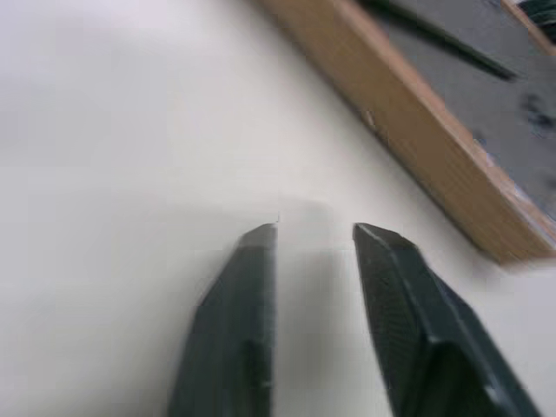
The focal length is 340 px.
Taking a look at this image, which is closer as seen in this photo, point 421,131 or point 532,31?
point 421,131

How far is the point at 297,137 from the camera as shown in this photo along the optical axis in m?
0.126

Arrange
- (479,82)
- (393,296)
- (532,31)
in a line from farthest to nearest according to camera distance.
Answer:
1. (532,31)
2. (479,82)
3. (393,296)

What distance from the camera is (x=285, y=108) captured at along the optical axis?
0.129 m

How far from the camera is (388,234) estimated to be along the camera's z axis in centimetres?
8.4

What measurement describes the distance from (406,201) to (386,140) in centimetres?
2.6

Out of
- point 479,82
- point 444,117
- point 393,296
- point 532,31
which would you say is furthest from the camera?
point 532,31

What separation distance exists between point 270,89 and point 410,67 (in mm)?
51

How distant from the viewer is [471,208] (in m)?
0.128

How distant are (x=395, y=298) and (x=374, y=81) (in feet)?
0.278

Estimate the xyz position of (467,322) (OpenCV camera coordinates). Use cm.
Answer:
(3.5, 2.1, 6.2)

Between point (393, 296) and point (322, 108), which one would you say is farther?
point (322, 108)

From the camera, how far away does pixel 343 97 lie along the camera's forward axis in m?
0.142

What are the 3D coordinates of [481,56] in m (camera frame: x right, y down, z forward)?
(0.099, -0.075, 0.164)

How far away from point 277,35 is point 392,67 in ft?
0.165

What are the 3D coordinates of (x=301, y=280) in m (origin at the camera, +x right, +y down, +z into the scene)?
(0.007, 0.021, 0.101)

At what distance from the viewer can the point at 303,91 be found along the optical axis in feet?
0.441

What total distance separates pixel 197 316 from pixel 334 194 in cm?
7.3

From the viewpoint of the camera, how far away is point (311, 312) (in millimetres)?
95

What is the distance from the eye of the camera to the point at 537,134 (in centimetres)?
15.9

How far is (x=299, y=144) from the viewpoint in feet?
0.411

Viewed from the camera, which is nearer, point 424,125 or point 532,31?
point 424,125
